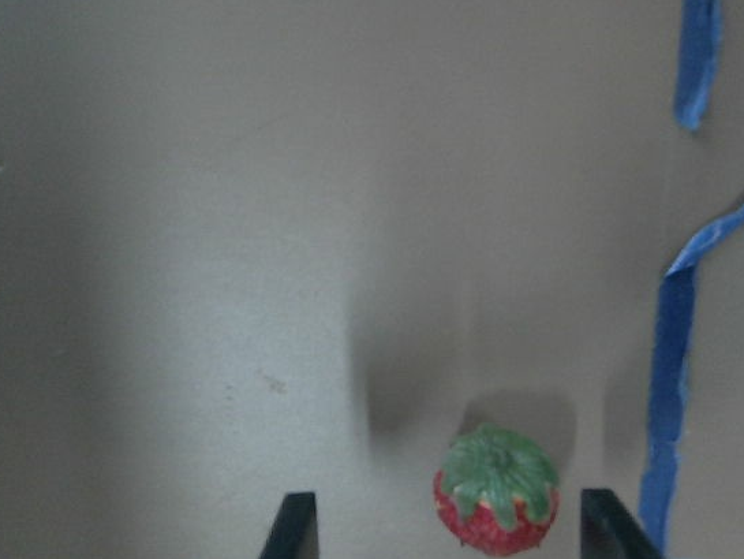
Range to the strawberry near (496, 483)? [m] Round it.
~0.16 metres
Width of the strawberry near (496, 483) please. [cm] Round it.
~3 centimetres
